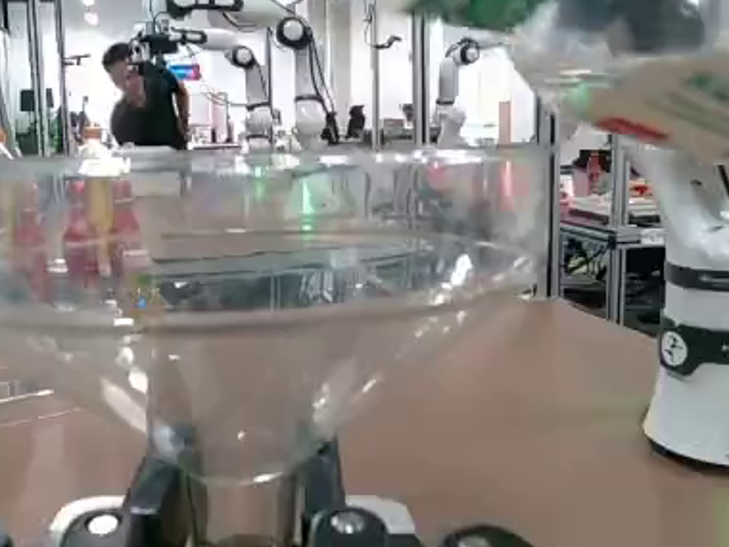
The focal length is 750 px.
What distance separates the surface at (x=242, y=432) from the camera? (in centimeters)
11.8 cm
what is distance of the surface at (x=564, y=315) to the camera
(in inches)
55.1 in
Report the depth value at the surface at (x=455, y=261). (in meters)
0.111 m
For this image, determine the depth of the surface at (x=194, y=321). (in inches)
4.0 in
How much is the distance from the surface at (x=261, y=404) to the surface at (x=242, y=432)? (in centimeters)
0.8 cm
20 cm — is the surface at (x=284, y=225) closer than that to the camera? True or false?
true
